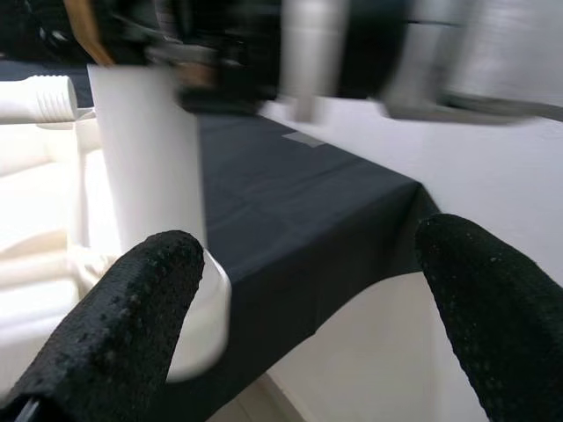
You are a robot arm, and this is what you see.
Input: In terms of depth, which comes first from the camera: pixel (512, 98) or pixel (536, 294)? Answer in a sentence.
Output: Pixel (536, 294) is in front.
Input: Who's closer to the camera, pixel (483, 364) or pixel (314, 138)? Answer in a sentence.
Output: Pixel (483, 364) is closer.
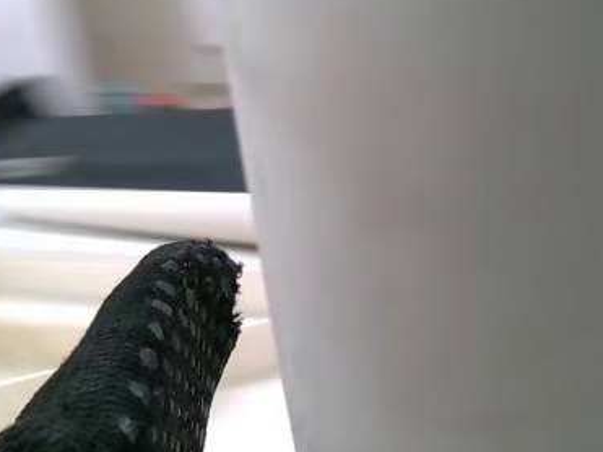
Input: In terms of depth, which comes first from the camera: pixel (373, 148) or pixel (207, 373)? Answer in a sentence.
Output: Pixel (373, 148) is in front.
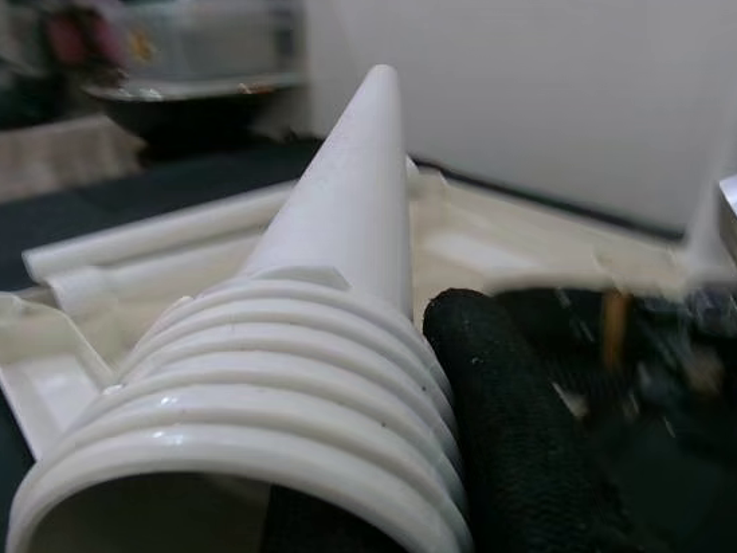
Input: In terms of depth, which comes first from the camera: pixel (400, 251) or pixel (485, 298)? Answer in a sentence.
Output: Pixel (485, 298) is in front.
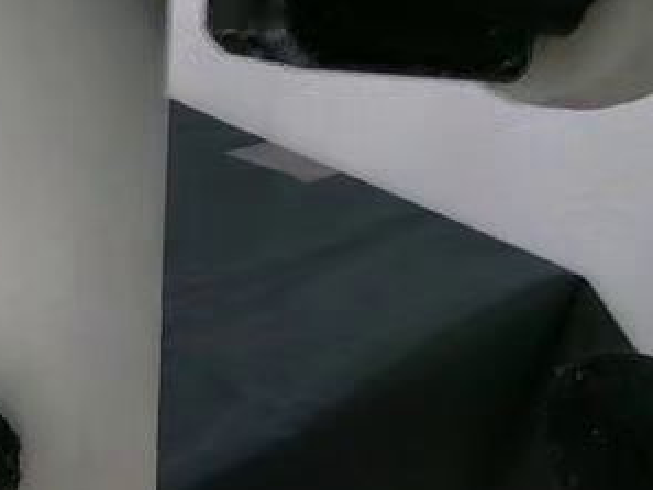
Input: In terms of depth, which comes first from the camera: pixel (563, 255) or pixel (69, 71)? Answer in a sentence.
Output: Pixel (69, 71) is in front.
